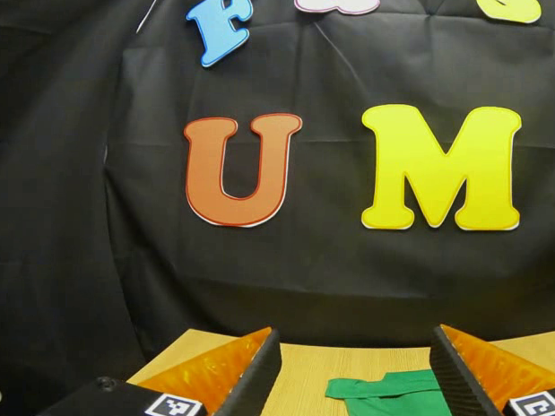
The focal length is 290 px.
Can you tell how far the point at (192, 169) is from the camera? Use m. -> 0.654 metres
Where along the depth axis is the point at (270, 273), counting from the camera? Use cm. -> 62.5 centimetres
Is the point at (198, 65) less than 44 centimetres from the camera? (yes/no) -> No
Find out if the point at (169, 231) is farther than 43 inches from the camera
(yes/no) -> No
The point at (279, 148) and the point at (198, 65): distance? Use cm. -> 34.8 centimetres
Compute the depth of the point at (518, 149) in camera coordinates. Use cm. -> 43.0 centimetres
